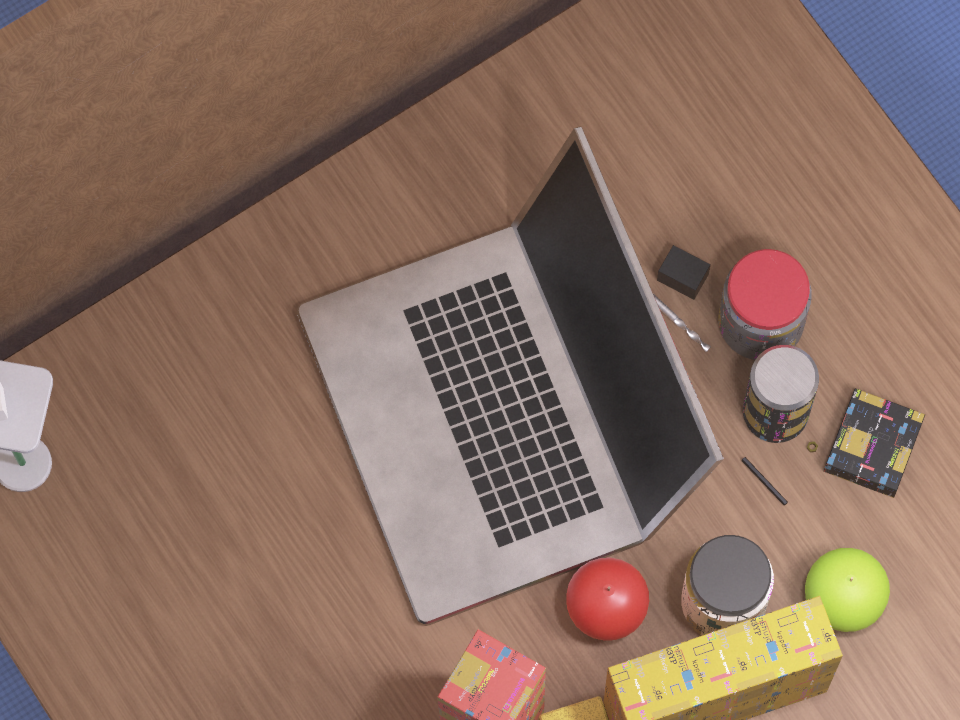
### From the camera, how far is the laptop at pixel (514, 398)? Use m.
approximately 3.27 m

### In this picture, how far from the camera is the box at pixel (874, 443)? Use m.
approximately 3.24 m

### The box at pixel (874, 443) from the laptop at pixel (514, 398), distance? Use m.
approximately 0.36 m

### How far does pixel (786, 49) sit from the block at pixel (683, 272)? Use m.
approximately 0.28 m

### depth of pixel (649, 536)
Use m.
approximately 3.22 m

